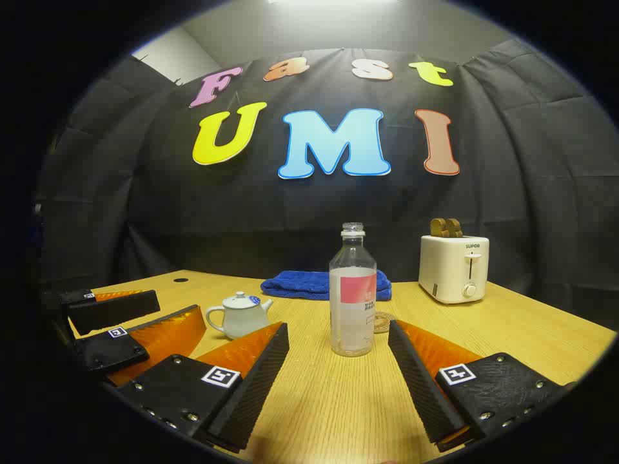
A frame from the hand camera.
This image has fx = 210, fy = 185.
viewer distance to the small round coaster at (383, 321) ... 308 mm
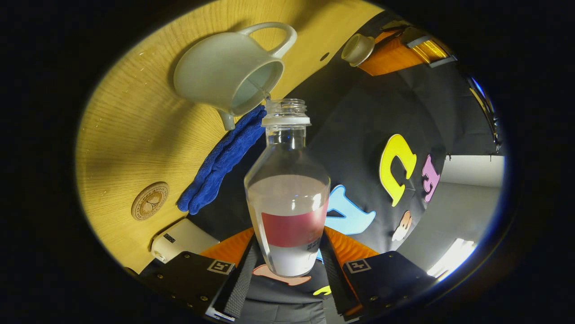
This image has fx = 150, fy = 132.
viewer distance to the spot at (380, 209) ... 515 mm
